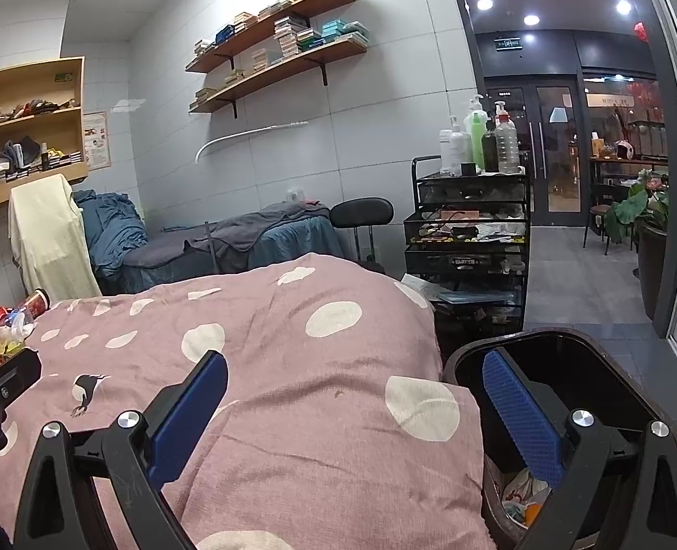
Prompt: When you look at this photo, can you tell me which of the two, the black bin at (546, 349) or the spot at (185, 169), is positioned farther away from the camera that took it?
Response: the spot at (185, 169)

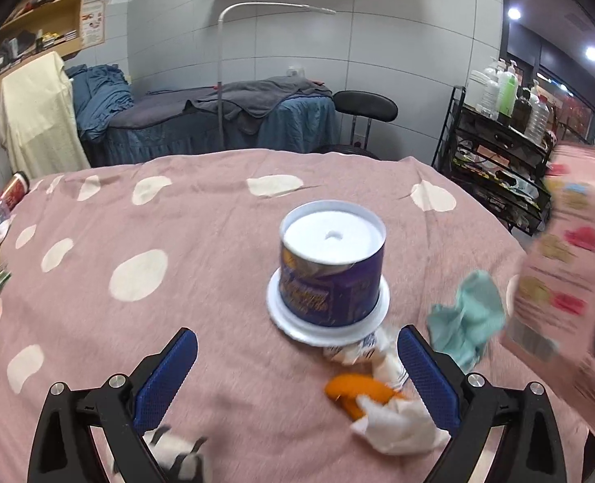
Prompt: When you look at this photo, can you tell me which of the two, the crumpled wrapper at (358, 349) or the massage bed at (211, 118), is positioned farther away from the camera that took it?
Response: the massage bed

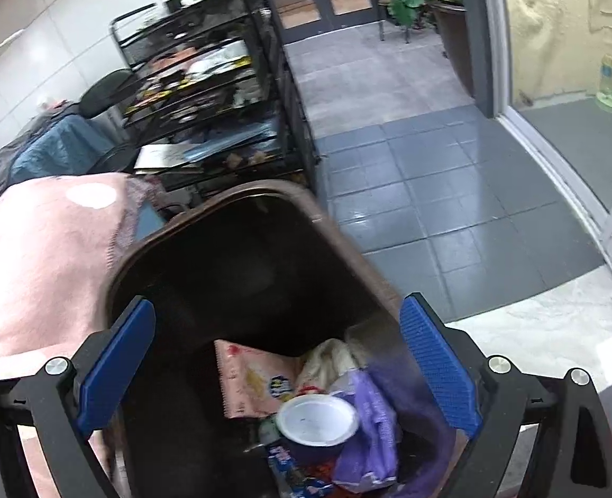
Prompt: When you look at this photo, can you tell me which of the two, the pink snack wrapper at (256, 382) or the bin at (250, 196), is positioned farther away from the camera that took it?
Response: the pink snack wrapper

